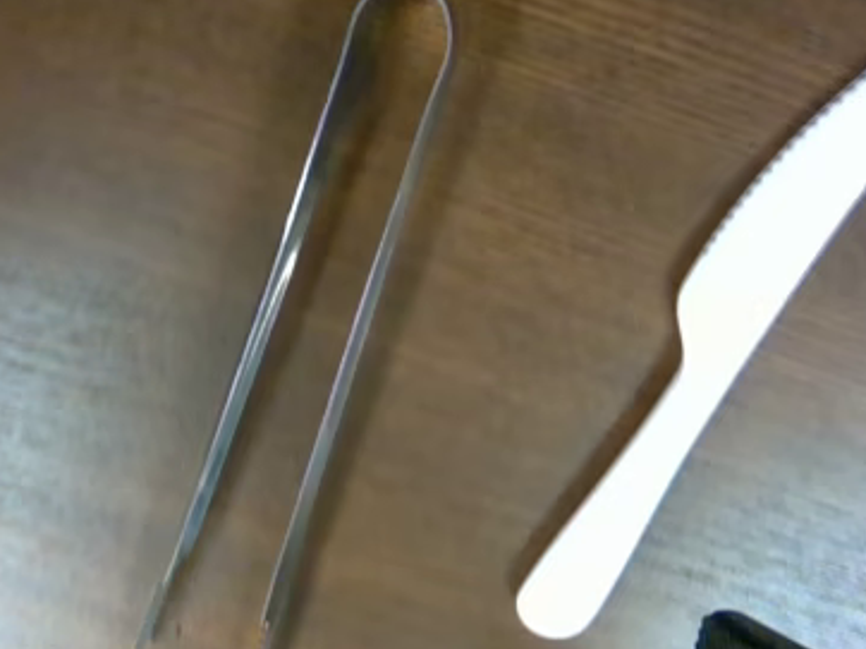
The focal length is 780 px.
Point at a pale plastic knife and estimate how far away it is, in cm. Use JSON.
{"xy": [766, 245], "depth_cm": 17.5}
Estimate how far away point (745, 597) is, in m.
0.220
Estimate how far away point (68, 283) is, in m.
0.214
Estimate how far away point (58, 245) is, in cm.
20.9
